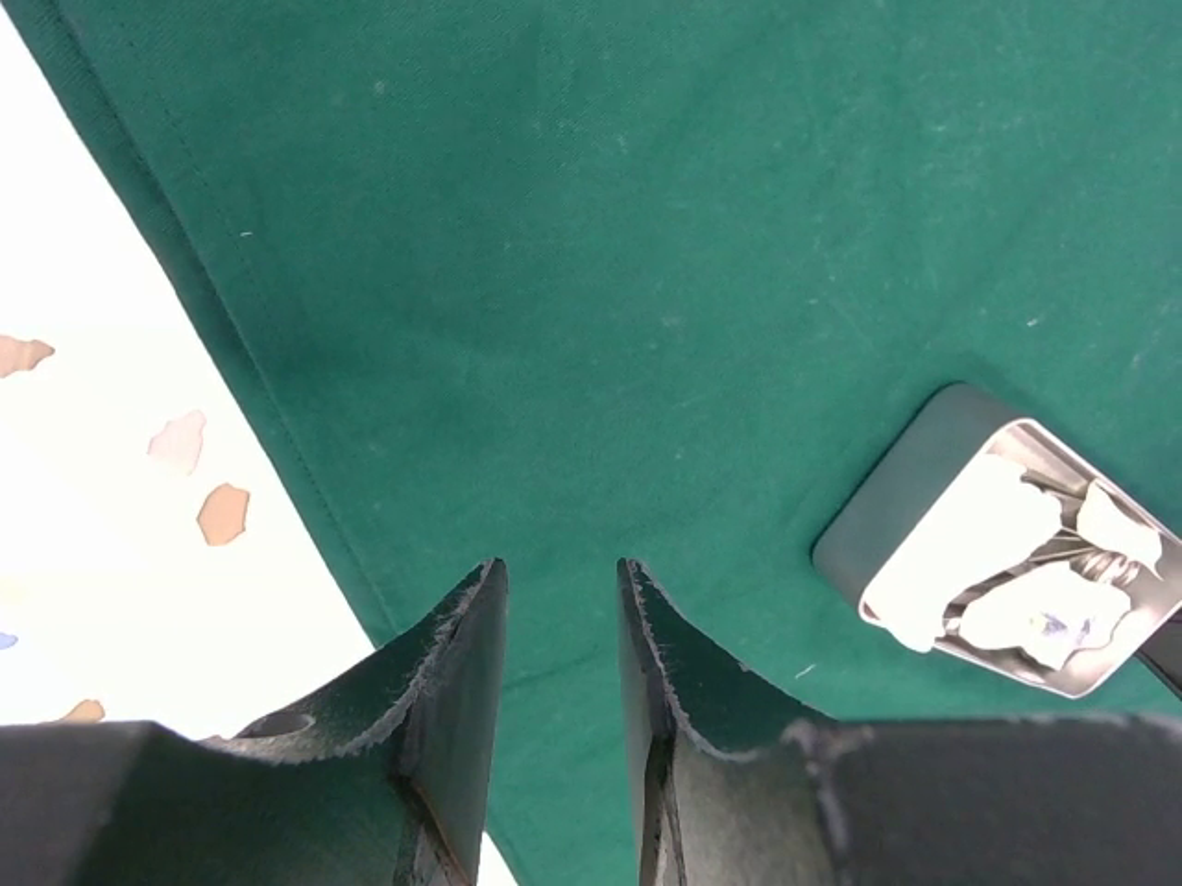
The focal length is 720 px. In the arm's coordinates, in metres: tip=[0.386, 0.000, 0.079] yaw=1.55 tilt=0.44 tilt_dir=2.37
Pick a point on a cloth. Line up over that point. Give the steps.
Cloth: at (560, 287)
Spot straight below the gripper: (501, 428)
Offset right in the picture: about 0.018 m
Offset up in the picture: about 0.038 m
Picture right, in the arm's axes = (cos(yaw), sin(yaw)) = (cos(1.55), sin(1.55)) = (0.021, 1.000)
Picture up, in the arm's axes = (-sin(yaw), cos(yaw)) = (-1.000, 0.021)
Move = offset right * picture right + offset up * picture up = 0.018 * (0.021, 1.000) + 0.038 * (-1.000, 0.021) = (-0.038, 0.019) m
Target = tip + move = (0.386, 0.000) + (-0.038, 0.019) = (0.348, 0.019) m
Length of the move = sqrt((-0.038)^2 + 0.019^2) = 0.042 m
Already lined up (within 0.02 m)? 0.042 >= 0.02, so no
